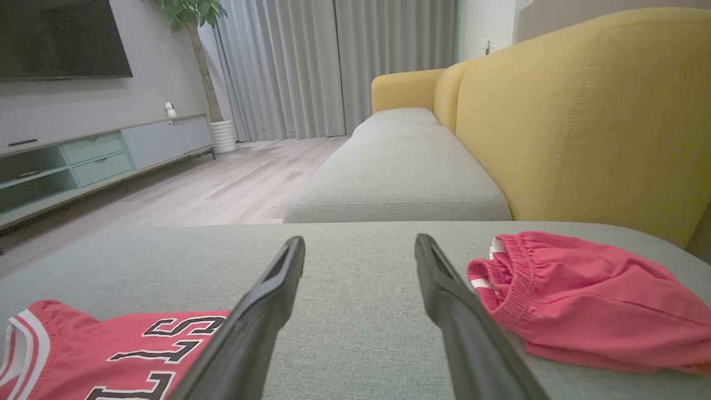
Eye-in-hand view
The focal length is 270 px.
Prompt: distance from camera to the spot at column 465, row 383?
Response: Roughly 0.2 feet

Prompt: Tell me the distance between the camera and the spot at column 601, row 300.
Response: Roughly 0.7 feet

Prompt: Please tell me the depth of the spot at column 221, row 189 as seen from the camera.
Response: Roughly 6.7 feet

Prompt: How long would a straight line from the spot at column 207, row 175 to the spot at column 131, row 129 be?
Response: Roughly 2.1 feet

